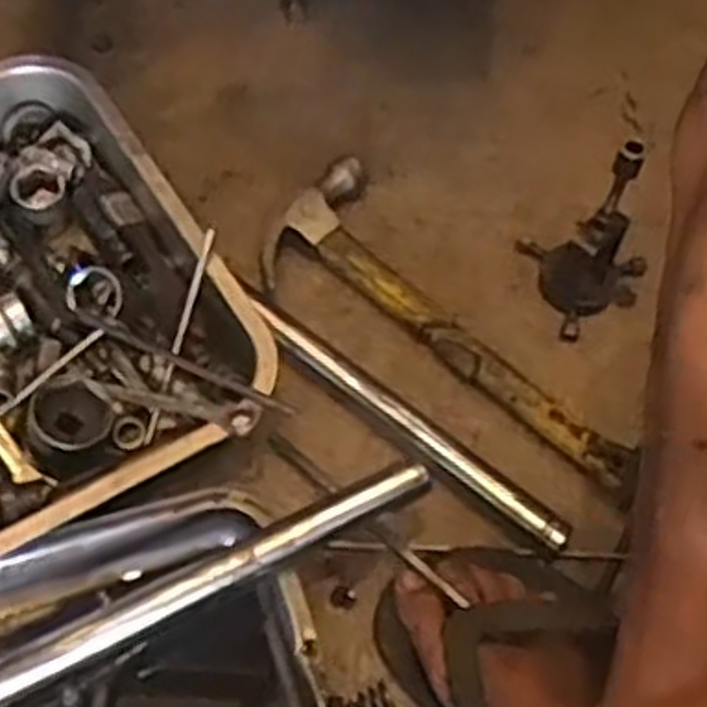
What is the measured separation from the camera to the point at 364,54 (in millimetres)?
986

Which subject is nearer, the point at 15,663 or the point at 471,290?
the point at 15,663

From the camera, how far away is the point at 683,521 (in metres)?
0.525

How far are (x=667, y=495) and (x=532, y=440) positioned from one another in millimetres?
264

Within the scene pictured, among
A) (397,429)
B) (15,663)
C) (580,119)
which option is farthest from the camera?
(580,119)

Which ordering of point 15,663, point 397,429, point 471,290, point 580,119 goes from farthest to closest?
point 580,119
point 471,290
point 397,429
point 15,663

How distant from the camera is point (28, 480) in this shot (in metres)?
0.728

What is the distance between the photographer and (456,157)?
924mm

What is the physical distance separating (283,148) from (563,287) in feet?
0.853

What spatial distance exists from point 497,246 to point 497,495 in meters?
0.221

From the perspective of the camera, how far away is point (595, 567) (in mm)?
737

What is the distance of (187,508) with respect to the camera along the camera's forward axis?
702 millimetres

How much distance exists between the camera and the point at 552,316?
33.14 inches

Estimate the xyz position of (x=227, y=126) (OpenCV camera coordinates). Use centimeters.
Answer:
(-10.4, -18.9, 92.8)

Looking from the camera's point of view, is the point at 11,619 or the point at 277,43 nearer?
the point at 11,619

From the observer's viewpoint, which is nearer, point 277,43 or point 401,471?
point 401,471

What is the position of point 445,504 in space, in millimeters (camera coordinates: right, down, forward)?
(61, 100, 754)

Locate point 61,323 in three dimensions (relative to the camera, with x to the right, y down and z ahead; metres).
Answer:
(-0.205, -0.021, 0.779)

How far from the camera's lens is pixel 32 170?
0.841 m

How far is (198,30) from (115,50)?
0.076m

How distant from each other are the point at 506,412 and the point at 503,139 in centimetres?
25.5

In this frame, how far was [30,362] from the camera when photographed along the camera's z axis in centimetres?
78.3

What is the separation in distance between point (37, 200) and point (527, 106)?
0.408 meters
